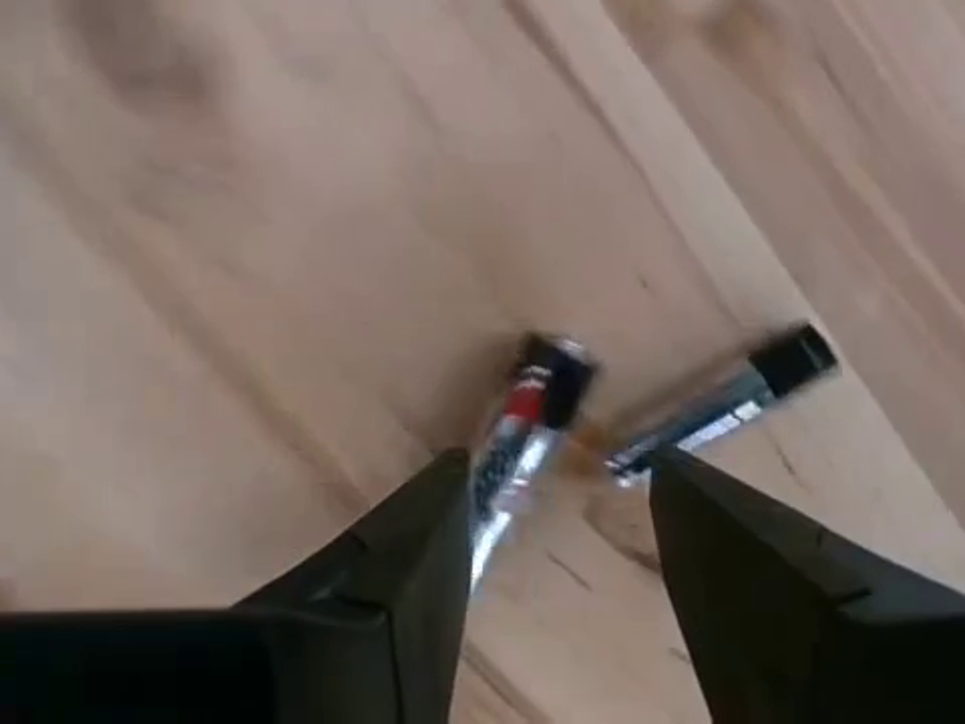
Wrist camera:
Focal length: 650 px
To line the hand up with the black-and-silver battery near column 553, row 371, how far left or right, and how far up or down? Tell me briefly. I'd say 0.3 cm left and 1.4 cm up.
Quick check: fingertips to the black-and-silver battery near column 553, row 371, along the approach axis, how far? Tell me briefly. Approx. 1.4 cm.
